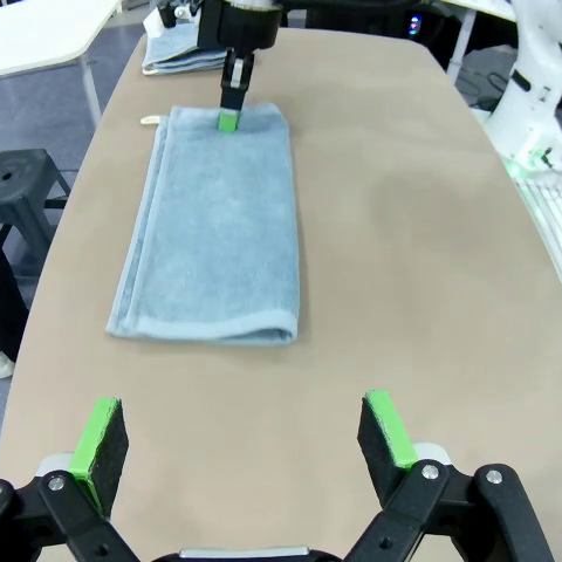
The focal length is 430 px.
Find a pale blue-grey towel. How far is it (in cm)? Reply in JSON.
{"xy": [213, 223], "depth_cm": 45.1}
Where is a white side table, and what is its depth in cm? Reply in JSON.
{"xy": [9, 41], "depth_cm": 83.5}
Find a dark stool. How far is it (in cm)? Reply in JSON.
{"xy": [16, 187], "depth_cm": 117.2}
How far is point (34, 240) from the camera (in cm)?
128.3
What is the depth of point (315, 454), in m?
0.319
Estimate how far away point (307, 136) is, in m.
0.543
